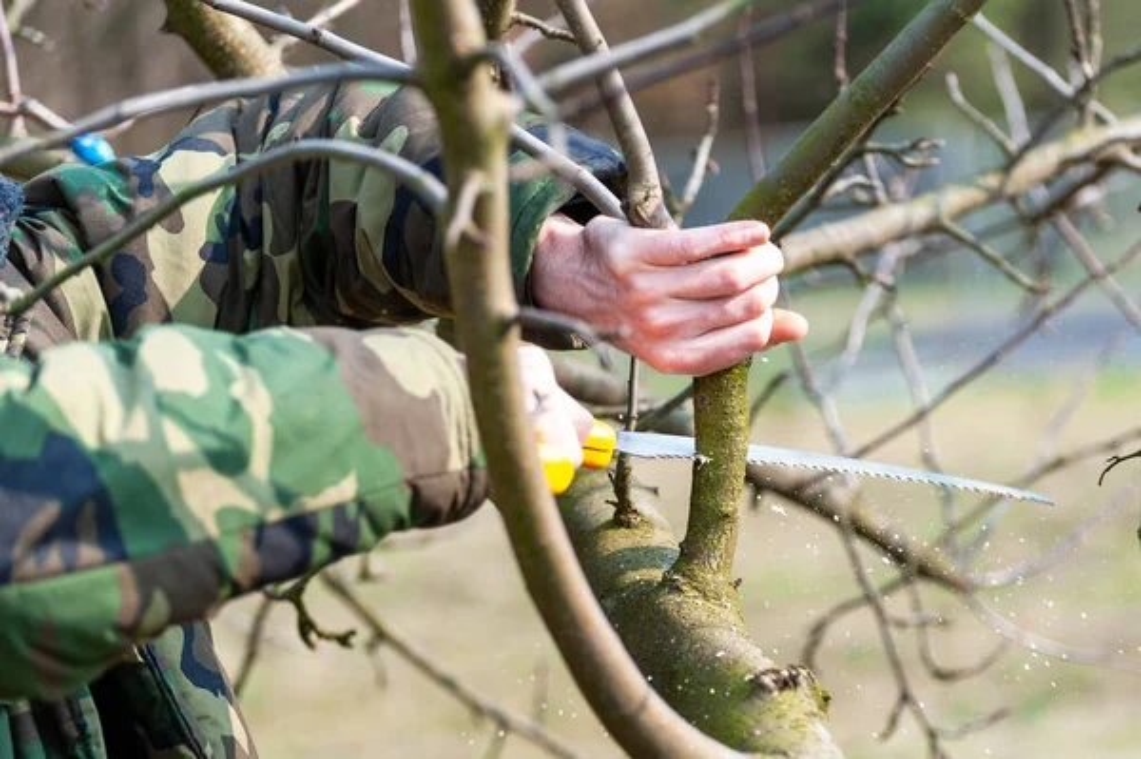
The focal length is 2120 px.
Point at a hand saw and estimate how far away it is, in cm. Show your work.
Pixel: (757, 453)
Opposite edges: (541, 446), (1050, 503)
Size in pixels = sqrt((1050 - 541)^2 + (503 - 446)^2) = 512 px
Real size: about 30.0 cm
Depth = focal length * real size / size in pixels = 2120 * 30.0 / 512 = 124.2 cm
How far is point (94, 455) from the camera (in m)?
1.010
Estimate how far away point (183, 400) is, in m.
1.026
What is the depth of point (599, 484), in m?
1.414
